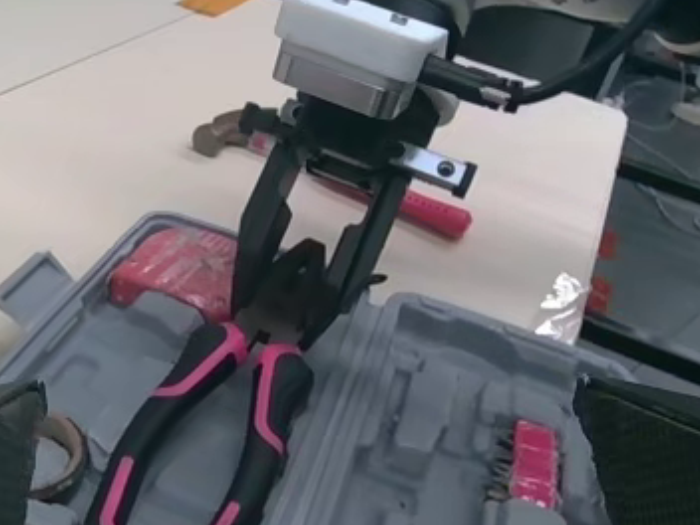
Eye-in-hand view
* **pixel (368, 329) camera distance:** 14.4 inches
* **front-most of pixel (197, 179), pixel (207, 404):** pixel (207, 404)
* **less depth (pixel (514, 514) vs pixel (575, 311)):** pixel (514, 514)
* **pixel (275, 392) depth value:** 11.2 inches
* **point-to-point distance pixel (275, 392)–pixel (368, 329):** 3.5 inches
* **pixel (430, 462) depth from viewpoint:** 12.3 inches
